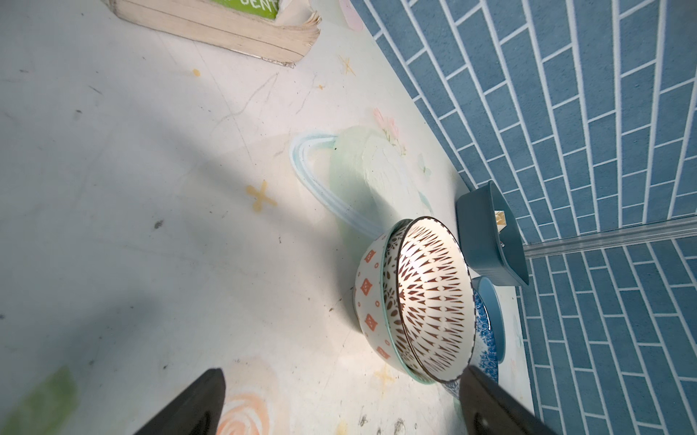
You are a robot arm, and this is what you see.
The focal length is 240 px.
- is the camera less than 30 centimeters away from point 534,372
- No.
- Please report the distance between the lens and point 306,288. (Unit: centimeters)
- 18.4 centimeters.
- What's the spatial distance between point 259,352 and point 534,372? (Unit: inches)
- 34.0 inches.
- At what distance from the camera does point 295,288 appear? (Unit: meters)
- 0.178 meters.
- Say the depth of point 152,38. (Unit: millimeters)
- 142 millimeters.
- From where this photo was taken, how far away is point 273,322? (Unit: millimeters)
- 160 millimeters.
